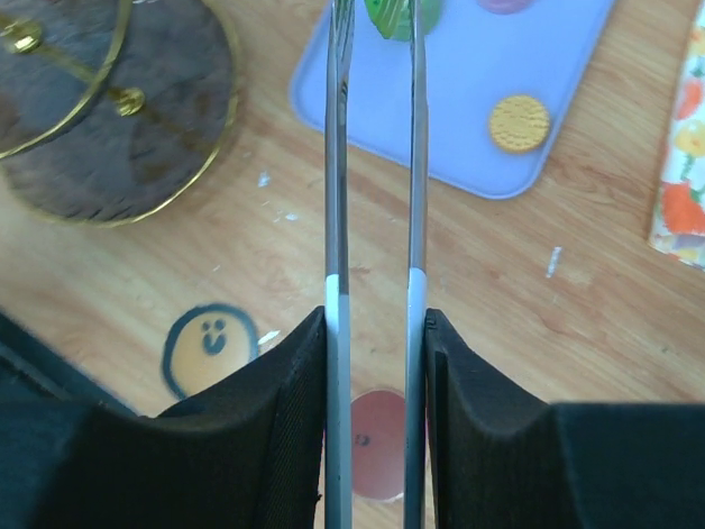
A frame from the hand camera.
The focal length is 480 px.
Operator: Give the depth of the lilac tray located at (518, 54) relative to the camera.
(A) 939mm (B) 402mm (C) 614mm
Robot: B
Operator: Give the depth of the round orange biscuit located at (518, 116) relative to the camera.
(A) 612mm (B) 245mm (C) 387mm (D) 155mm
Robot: C
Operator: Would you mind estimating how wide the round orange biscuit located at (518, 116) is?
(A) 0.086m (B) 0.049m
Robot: B
